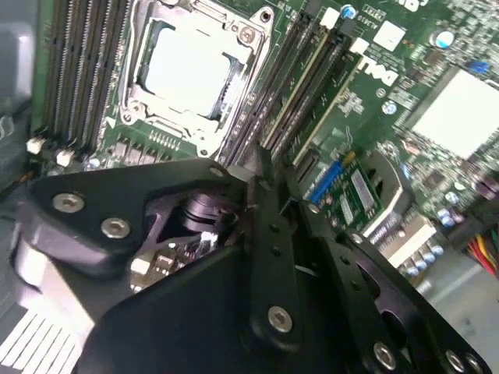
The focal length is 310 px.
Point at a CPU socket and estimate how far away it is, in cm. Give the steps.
Pixel: (196, 54)
Endpoints: (125, 63), (251, 84)
Size in pixels = sqrt((251 - 125)^2 + (84 - 63)^2) = 128 px
Real size ≈ 7.7 cm
Depth = focal length * real size / size in pixels = 310 * 7.7 / 128 = 18.6 cm
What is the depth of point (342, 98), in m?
0.191
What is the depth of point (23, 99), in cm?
20.3
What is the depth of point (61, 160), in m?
0.209
